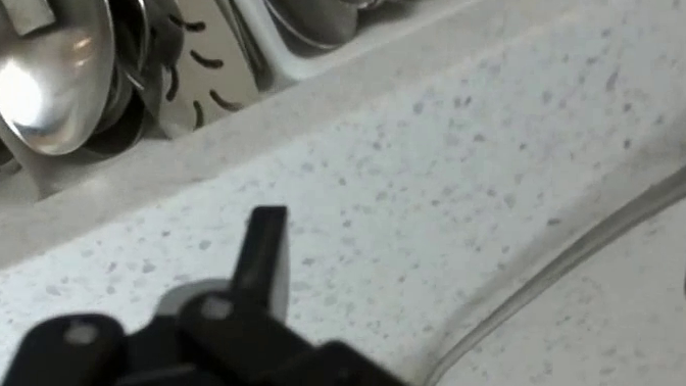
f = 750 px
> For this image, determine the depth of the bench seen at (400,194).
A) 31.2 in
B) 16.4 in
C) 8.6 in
C
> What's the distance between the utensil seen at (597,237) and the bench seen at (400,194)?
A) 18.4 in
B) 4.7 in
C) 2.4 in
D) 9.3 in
C
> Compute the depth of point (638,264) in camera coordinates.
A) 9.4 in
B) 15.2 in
A
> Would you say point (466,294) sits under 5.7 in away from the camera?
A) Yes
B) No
B
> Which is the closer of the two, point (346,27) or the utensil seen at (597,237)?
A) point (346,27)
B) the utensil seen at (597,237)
B
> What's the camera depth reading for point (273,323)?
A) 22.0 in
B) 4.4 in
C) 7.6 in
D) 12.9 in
B
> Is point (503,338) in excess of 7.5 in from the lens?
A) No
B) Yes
B
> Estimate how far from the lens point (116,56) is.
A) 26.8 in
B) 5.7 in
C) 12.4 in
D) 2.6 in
C
